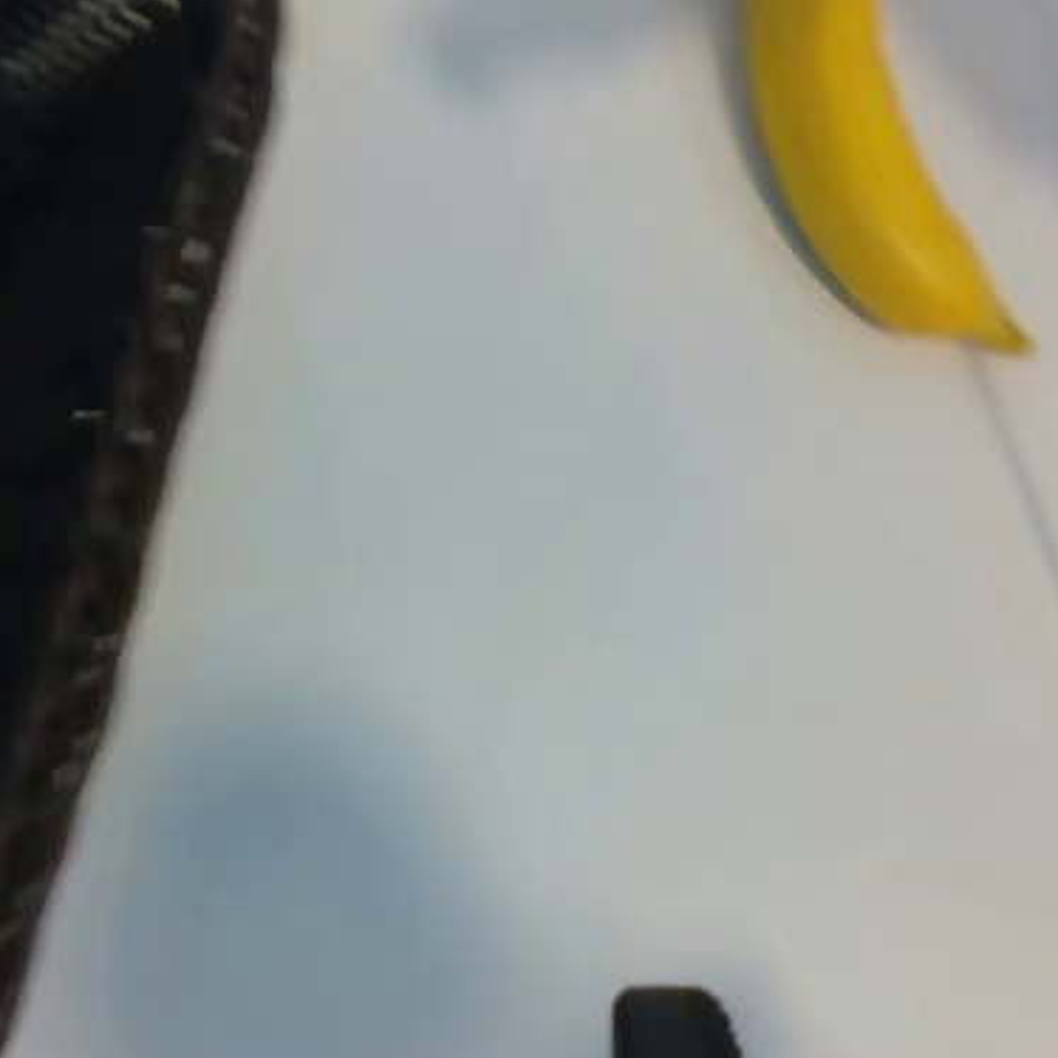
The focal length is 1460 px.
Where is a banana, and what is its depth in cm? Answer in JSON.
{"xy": [875, 222], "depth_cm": 46.2}
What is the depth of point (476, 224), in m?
0.41
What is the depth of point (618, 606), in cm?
42.0
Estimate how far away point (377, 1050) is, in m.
0.36
